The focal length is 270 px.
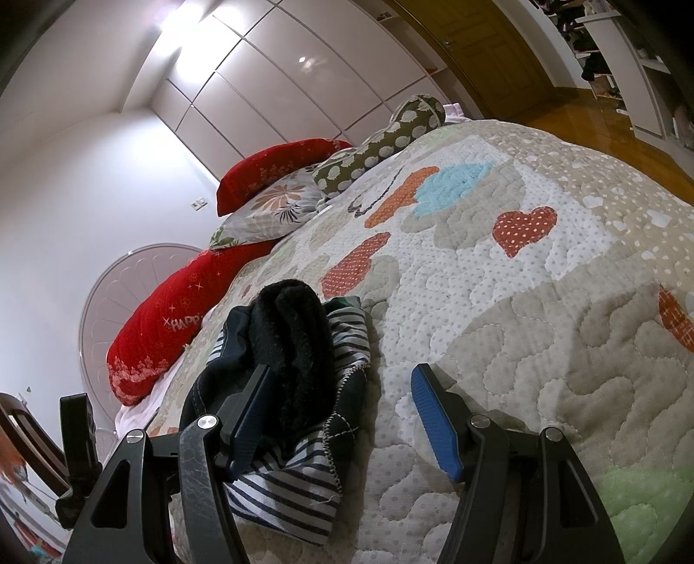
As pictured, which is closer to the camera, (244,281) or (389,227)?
(389,227)

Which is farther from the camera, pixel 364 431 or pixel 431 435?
pixel 364 431

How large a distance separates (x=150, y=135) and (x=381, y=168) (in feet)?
9.111

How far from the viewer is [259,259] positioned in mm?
813

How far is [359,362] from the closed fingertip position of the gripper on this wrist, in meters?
0.009

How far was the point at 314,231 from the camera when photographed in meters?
0.510

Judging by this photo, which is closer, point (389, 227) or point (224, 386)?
point (224, 386)

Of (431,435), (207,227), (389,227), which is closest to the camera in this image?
(431,435)

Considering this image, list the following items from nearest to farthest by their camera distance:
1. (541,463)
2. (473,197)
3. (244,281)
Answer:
(541,463)
(473,197)
(244,281)

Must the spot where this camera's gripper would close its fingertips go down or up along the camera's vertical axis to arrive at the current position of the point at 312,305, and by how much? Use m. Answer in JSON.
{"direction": "up", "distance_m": 0.033}

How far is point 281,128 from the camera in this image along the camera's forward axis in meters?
1.893

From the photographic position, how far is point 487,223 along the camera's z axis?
154 millimetres

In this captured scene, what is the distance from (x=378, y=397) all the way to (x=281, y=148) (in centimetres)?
99.2

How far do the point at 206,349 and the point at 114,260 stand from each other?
1.598 m

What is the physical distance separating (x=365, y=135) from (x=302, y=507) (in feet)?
7.309

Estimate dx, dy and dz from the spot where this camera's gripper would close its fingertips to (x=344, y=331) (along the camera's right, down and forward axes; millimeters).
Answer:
(0, -18, 22)

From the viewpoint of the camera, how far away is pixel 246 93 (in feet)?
5.556

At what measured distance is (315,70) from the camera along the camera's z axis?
150.3cm

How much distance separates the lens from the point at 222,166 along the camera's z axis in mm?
2229

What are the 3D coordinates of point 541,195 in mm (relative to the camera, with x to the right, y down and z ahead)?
(131, -68, 130)

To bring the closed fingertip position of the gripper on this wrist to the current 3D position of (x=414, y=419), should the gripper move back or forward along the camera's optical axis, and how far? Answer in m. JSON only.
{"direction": "back", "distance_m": 0.029}

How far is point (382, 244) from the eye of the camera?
0.245m

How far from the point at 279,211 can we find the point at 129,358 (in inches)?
30.73

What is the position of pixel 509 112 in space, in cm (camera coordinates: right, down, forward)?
(159.0, -177.1, 168.9)

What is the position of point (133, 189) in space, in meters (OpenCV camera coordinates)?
(-1.754, -0.922, 1.588)

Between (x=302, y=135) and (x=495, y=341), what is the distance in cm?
232.2

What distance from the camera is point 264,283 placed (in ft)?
1.692
